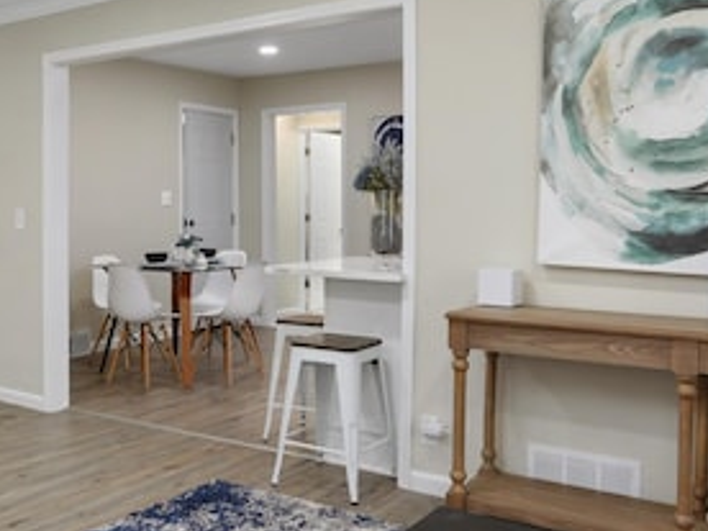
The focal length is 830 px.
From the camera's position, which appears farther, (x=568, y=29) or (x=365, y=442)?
(x=365, y=442)

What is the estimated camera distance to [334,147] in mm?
9163

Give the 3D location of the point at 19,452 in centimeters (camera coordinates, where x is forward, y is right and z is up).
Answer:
(413, -174, -97)

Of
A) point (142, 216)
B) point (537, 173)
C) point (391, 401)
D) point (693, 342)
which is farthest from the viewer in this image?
point (142, 216)

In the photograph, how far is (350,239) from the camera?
8.16 meters

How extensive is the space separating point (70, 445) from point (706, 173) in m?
3.24

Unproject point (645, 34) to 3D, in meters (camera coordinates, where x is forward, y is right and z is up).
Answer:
(3.23, 1.05, 0.86)

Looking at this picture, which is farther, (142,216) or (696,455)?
(142,216)

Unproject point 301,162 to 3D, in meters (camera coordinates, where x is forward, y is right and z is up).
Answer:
(8.90, -0.59, 1.11)

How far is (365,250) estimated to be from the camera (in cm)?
810

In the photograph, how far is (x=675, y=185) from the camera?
3.21 meters

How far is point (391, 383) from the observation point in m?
4.10

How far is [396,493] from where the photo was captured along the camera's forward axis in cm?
383

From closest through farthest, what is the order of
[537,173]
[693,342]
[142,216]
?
[693,342] → [537,173] → [142,216]

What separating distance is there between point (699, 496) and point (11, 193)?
13.6 feet

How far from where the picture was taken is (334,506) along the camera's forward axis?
3.61 metres

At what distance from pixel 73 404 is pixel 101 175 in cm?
238

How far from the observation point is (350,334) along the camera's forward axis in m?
4.17

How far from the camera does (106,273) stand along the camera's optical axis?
6165 mm

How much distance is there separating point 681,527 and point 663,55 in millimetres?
1639

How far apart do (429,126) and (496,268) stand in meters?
0.68

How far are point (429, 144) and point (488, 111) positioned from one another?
289 mm

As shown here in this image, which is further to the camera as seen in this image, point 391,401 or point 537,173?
point 391,401
